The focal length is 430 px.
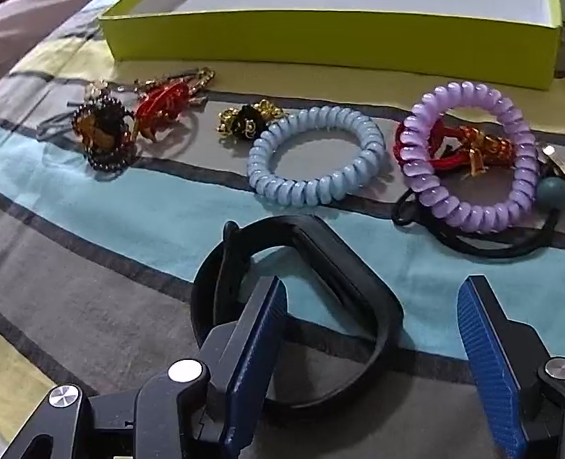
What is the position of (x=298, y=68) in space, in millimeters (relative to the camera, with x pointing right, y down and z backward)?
(7, -83, -213)

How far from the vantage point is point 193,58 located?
242mm

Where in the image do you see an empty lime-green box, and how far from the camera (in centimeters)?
[330,36], 19.0 centimeters

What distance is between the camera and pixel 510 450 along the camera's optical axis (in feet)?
0.212

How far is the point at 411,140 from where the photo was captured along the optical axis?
133mm

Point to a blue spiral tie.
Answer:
[310, 197]

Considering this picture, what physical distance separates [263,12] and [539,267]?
168mm

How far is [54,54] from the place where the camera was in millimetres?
311

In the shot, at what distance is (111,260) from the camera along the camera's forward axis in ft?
0.545

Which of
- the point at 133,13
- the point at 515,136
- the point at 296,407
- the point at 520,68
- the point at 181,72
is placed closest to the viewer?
the point at 296,407

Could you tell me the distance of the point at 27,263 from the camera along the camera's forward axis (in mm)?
178

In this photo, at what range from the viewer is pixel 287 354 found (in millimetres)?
127

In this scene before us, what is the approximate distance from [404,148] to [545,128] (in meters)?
0.072

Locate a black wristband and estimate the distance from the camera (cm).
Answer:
(351,263), 12.2 cm

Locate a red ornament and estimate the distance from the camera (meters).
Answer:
(163,106), 0.197 meters

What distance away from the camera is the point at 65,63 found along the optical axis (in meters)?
0.298

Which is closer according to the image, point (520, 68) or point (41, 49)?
point (520, 68)

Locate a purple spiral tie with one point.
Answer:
(477, 217)

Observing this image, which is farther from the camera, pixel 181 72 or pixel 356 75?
pixel 181 72

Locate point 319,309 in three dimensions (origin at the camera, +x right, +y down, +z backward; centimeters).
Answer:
(1.1, 2.5, -13.3)
